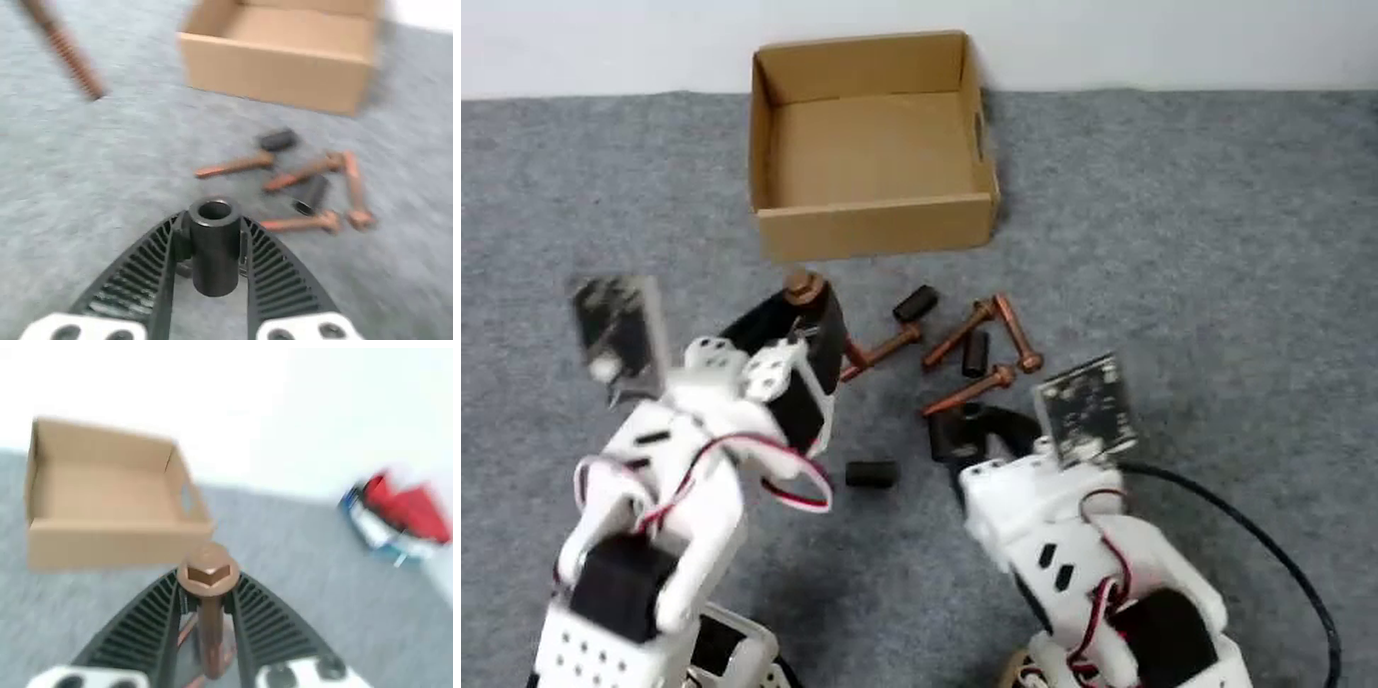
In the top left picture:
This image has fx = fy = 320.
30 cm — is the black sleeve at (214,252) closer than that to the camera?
Yes
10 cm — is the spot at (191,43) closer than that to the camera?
No
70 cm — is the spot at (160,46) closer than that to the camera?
Yes
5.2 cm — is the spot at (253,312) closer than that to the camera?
No
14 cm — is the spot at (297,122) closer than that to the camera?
No
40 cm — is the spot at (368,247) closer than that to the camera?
Yes
